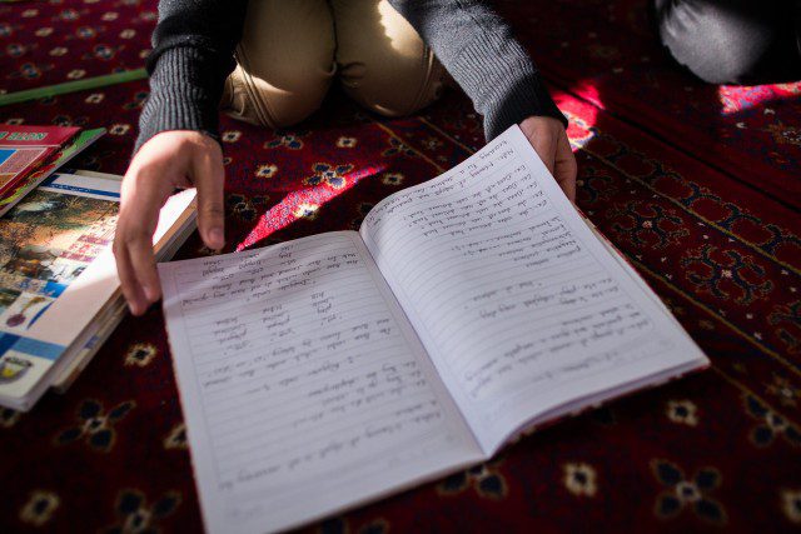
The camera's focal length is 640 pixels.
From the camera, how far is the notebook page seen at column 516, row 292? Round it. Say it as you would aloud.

forty-five centimetres

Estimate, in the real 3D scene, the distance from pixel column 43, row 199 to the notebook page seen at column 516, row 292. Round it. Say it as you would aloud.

forty-three centimetres

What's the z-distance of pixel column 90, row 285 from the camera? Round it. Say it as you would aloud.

forty-nine centimetres

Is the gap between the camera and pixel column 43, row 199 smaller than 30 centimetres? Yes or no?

no

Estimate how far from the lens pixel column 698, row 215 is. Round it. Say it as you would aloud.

fifty-nine centimetres

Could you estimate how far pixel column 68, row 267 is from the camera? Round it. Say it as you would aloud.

fifty-one centimetres

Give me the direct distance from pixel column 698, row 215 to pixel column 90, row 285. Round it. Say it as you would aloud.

fifty-three centimetres

